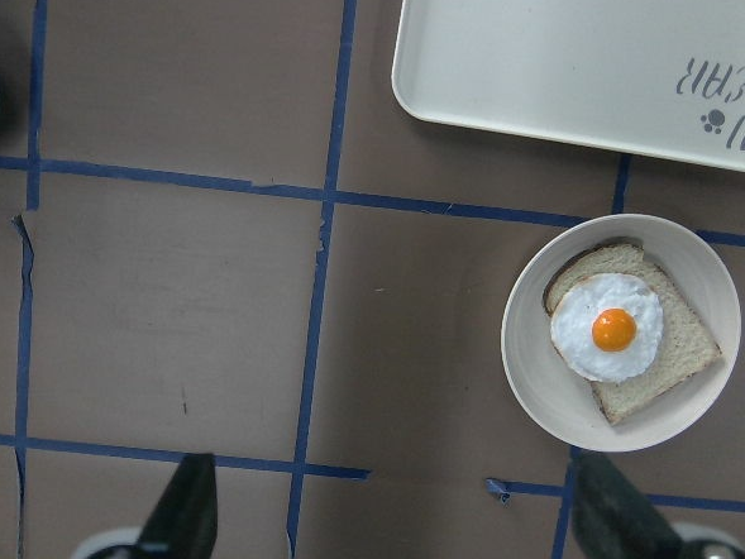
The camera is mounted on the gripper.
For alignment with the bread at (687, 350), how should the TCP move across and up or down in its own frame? right by 27.3cm and down by 5.4cm
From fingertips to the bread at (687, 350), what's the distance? about 42.4cm
